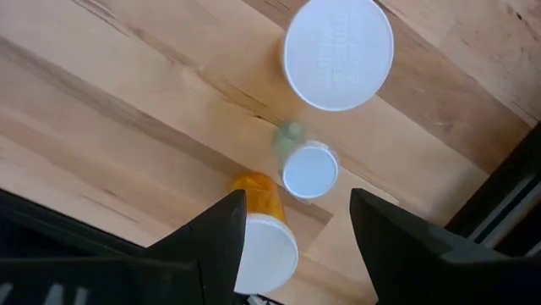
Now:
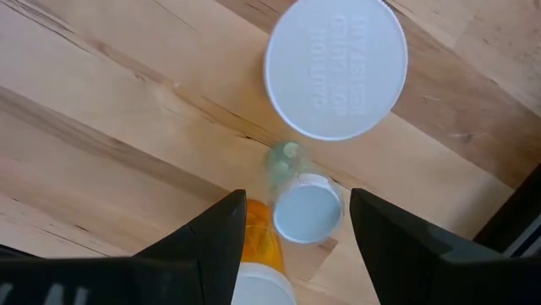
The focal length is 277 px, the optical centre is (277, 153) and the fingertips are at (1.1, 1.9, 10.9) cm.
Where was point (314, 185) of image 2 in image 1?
[317, 149]
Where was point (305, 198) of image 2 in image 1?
[309, 158]
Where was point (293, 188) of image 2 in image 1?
[299, 150]
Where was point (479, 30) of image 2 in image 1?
[460, 33]
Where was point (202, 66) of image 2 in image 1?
[224, 53]
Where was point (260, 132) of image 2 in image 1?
[269, 112]
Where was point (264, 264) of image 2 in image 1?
[272, 216]
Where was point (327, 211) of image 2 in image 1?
[326, 170]
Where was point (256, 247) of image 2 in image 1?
[265, 204]
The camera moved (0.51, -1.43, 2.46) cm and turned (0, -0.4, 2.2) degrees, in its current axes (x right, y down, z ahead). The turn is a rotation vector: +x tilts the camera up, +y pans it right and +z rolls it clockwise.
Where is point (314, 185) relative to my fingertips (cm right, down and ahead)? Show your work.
In image 1: (317, 149)
Lens distortion: small
Corrected for the turn = (317, 149) rotated by (0, 0.4, -2.2) degrees = (319, 147)
Disparity in y = 147 - 185 = -38 px
Pixels from centre = 147 - 153 = -6 px
Depth = (focal length * move down - pixels from centre * move ahead) / disparity = (277 * (-1.43) - (-6) * 2.46) / (-38) = (-396.11 - (-14.76)) / (-38) = -381.35 / (-38) = 10.0 cm
Right of the camera = (x - centre x) * depth / focal length = (314 - 277) * 10.0 / 277 = 1.3 cm
Down from the camera = (y - centre y) * depth / focal length = (185 - 153) * 10.0 / 277 = 1.2 cm
Offset = (right, down, depth) - fingertips = (1.3, 1.2, 10.0) - (1.1, 1.9, 10.9) = (0.2, -0.7, -0.9) cm
Is that point where the fingertips would close? yes
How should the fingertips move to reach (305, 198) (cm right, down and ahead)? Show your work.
In image 1: (309, 158)
Lens distortion: small
Corrected for the turn = (309, 158) rotated by (0, 0.4, -2.2) degrees = (311, 157)
Disparity in y = 157 - 198 = -41 px
Pixels from centre = 157 - 153 = 4 px
Depth = (focal length * move down - pixels from centre * move ahead) / disparity = (277 * (-1.43) - 4 * 2.46) / (-41) = (-396.11 - 9.84) / (-41) = -405.95 / (-41) = 9.9 cm
Right of the camera = (x - centre x) * depth / focal length = (305 - 277) * 9.9 / 277 = 1.0 cm
Down from the camera = (y - centre y) * depth / focal length = (198 - 153) * 9.9 / 277 = 1.6 cm
Offset = (right, down, depth) - fingertips = (1.0, 1.6, 9.9) - (1.1, 1.9, 10.9) = (-0.1, -0.3, -1.0) cm
Is that point where the fingertips would close? yes
